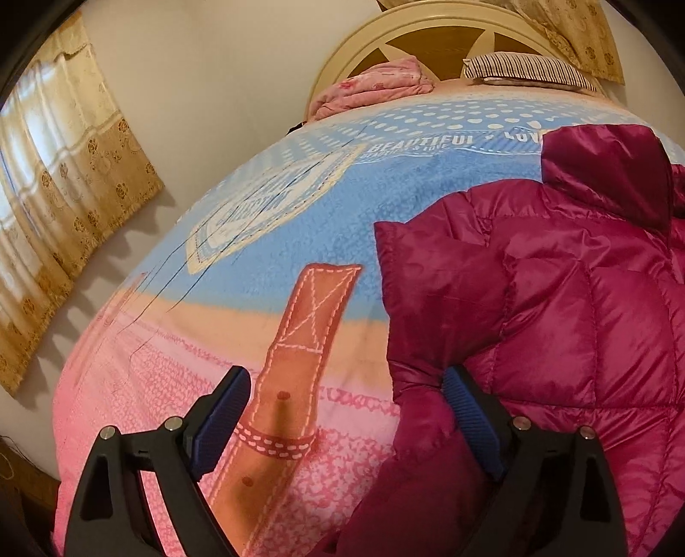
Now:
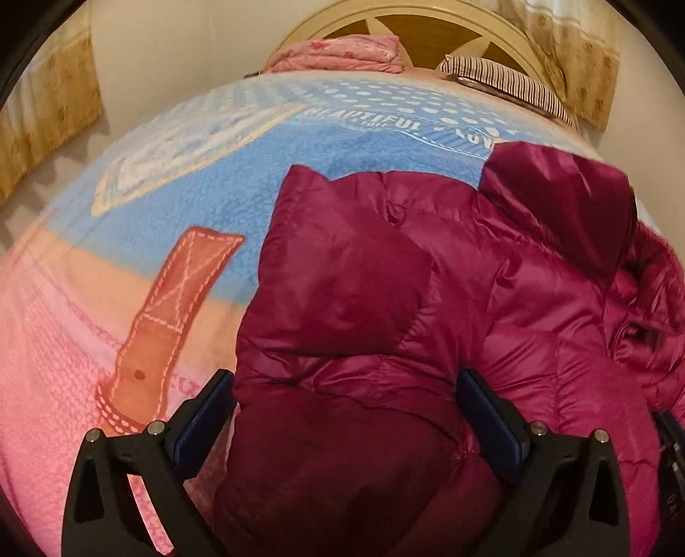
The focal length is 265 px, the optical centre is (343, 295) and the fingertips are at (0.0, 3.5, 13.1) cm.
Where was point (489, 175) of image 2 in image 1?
[548, 166]
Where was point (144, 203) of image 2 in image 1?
[247, 254]
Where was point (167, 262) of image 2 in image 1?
[292, 297]
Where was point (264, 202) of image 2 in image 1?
[369, 234]
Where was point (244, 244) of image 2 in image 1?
[364, 271]
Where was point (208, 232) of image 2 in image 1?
[326, 267]
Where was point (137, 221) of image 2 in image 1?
[245, 270]
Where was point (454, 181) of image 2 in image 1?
[521, 181]
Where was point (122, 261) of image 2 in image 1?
[241, 304]
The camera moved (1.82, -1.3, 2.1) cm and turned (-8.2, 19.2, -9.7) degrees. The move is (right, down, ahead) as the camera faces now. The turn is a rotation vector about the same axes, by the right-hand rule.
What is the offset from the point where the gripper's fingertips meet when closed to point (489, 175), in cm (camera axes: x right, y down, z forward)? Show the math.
Same point in image 1: (548, 166)
Lens distortion: too large to triangulate
Depth ~ 13.7 cm
Right of the camera ~ 9.2 cm
Down from the camera ~ -7.6 cm
Offset = (right, down, depth) - fingertips = (9.2, -7.6, 13.7) - (0.0, 3.5, 13.1) = (9.2, -11.1, 0.6) cm
Between the fingers? no
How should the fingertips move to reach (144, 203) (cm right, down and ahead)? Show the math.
Same point in image 1: (247, 254)
Lens distortion: too large to triangulate
Depth ~ 17.8 cm
Right of the camera ~ -18.0 cm
Down from the camera ~ -8.2 cm
Offset = (right, down, depth) - fingertips = (-18.0, -8.2, 17.8) - (0.0, 3.5, 13.1) = (-18.0, -11.7, 4.7) cm
Between the fingers? no
